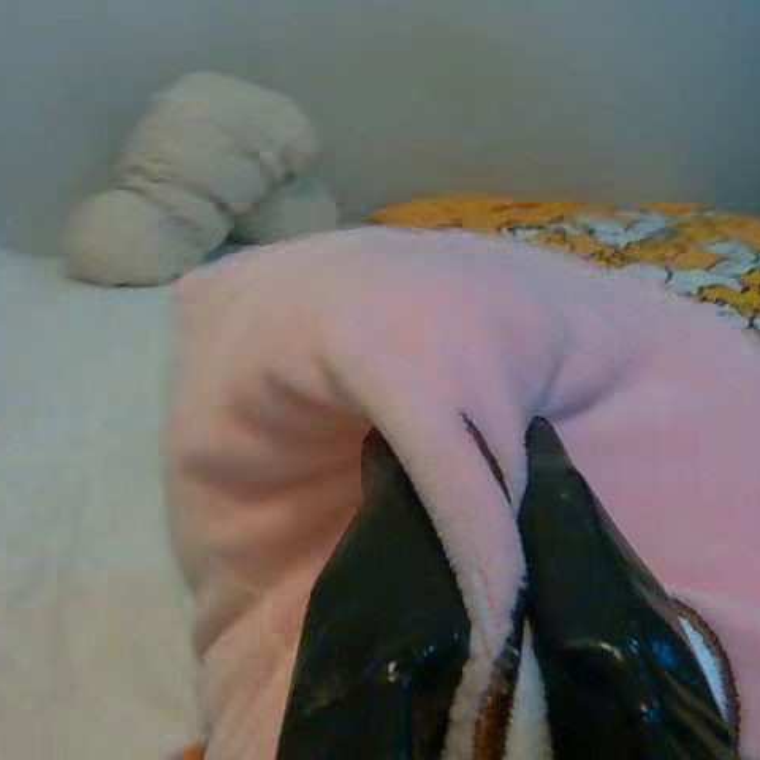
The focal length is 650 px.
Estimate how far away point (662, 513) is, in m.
0.11
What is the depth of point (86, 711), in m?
0.36
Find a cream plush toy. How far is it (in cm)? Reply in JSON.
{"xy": [198, 174], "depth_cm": 94.3}
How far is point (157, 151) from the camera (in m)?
0.93
